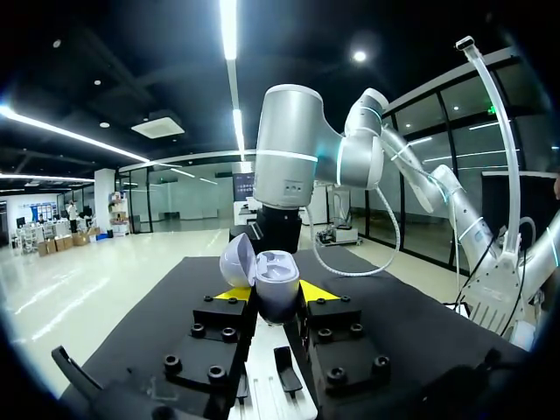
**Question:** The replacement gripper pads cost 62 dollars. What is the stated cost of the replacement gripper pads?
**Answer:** The replacement gripper pads cost 62 dollars.

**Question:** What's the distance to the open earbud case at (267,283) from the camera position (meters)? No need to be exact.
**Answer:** 0.1 metres

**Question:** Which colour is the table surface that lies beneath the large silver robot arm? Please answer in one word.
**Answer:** Black

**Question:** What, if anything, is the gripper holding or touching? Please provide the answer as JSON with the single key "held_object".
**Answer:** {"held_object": "open pale lavender case"}

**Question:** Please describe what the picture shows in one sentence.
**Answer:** The picture shows a wide-angle view of a black gripper with a small open pale case between its jaws above a dark table, with silver robot arms and a spacious, brightly lit room beyond.

